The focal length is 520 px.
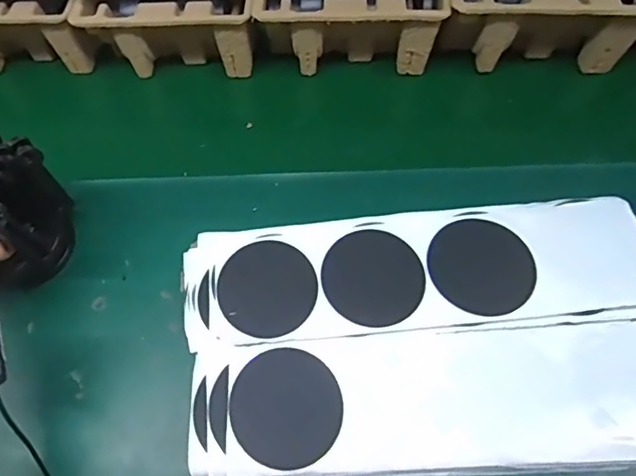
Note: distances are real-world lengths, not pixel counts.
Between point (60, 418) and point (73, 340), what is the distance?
0.07m

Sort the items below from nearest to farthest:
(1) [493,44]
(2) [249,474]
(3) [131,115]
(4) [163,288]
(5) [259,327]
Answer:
(2) [249,474], (5) [259,327], (4) [163,288], (1) [493,44], (3) [131,115]

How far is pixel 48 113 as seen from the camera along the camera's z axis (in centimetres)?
77.4

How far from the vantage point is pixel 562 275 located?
516 millimetres

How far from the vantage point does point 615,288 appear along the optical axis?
19.98 inches

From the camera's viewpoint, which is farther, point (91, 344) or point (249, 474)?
point (91, 344)

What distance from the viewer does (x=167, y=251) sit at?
1.833ft

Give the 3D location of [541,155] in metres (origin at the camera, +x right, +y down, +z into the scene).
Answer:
(0.294, -0.114, 0.724)

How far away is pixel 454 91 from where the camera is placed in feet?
2.32

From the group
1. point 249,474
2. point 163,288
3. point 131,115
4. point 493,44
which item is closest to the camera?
point 249,474

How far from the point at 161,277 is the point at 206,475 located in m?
0.20

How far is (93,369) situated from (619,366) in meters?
0.48

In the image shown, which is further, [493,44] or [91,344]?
[493,44]

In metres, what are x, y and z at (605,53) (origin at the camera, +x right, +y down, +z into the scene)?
(0.338, -0.223, 0.642)

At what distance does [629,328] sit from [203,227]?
0.41 m

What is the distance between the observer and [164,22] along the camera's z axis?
587 mm

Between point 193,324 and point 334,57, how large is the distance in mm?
412

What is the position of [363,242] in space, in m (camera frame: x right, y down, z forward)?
(0.041, 0.002, 0.514)

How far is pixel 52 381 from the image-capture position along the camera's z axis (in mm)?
492

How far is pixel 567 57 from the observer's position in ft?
2.27

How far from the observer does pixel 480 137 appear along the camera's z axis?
729 millimetres

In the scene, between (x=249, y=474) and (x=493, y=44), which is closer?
(x=249, y=474)

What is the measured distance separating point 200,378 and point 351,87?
0.46m
